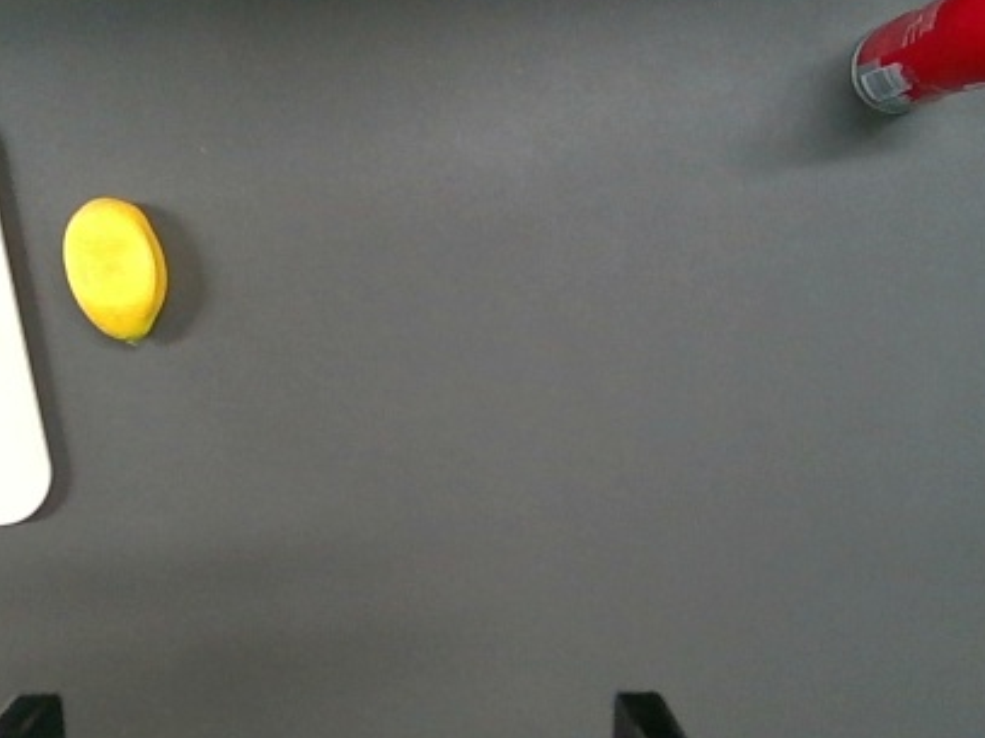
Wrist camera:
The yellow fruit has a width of 2.2 inches.
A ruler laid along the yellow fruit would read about 3.3 inches.
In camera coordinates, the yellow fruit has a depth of 21.5 inches.
